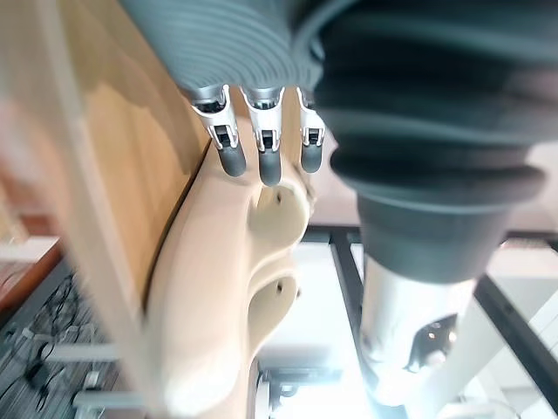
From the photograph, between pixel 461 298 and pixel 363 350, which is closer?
pixel 461 298

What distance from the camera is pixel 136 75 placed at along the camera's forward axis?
0.243 feet

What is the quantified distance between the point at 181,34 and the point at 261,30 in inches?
0.52

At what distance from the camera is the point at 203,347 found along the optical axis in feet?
0.285

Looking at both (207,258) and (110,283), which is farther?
(207,258)

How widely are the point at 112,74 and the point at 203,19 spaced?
3.6cm

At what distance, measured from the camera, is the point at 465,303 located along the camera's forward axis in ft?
0.206

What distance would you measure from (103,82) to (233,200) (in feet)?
0.252

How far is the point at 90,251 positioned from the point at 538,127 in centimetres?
9.4

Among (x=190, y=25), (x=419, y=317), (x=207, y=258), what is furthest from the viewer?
(x=207, y=258)

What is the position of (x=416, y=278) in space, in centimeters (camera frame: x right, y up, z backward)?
(2.8, -1.4, -5.8)

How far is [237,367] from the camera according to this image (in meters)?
0.096

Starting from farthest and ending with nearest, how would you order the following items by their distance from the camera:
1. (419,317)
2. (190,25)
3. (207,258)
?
(207,258)
(419,317)
(190,25)

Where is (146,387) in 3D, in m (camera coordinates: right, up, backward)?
(-0.046, -0.056, -0.085)

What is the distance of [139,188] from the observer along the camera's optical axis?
82 mm

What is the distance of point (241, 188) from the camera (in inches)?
5.62

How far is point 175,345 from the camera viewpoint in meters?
0.084

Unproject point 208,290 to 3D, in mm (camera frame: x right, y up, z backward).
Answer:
(-29, -27, -97)

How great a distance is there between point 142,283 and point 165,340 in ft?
0.063

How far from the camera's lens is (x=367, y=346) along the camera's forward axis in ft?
0.265

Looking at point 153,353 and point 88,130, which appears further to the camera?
point 153,353

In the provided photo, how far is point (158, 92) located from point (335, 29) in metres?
0.070

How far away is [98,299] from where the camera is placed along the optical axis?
0.072 metres
